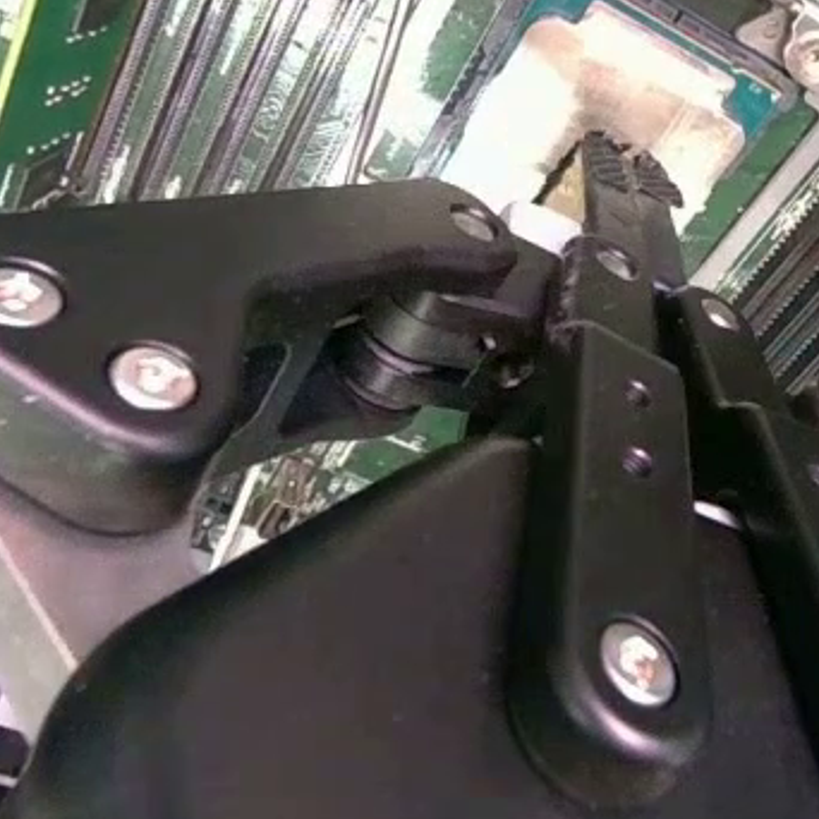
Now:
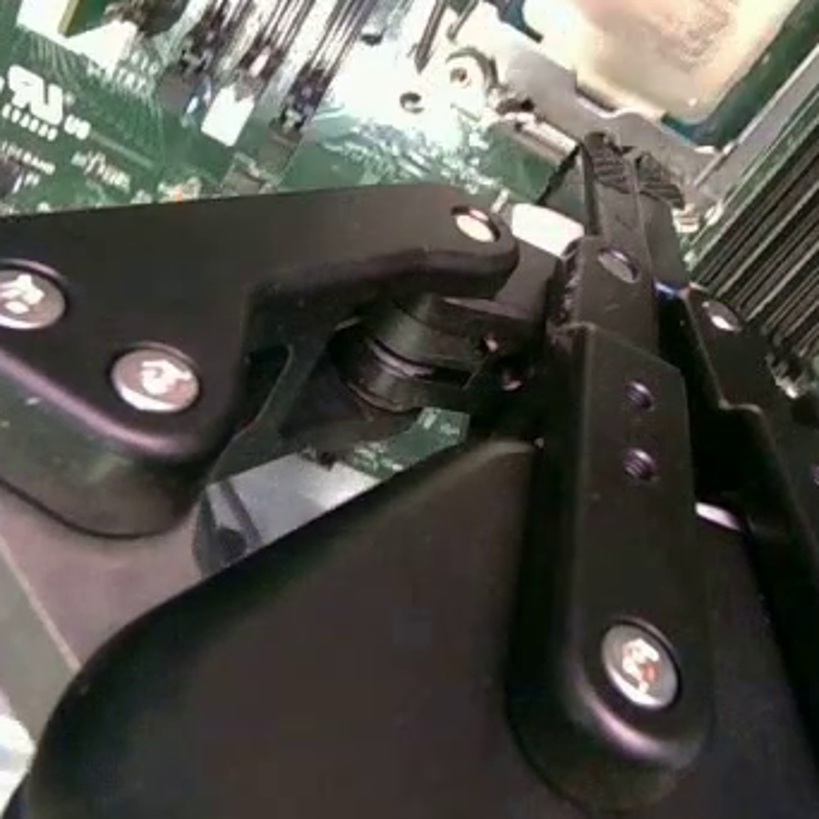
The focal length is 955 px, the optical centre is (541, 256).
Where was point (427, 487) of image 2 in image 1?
on the gripper
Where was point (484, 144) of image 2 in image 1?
hidden
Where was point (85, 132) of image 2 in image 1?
hidden
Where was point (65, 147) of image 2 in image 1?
out of view
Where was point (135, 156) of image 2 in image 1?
hidden
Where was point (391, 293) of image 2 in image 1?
on the gripper
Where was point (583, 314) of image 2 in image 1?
on the gripper
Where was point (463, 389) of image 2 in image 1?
on the gripper
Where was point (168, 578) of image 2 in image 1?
on the gripper
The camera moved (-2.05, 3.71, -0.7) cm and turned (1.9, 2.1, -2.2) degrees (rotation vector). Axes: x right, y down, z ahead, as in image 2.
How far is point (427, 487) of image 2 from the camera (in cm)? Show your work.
In image 1: it moves with the camera, so can't triangulate
Estimated depth ≈ 7.8 cm
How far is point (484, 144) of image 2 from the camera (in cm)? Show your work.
In image 1: hidden, so can't triangulate
Estimated depth ≈ 19.6 cm
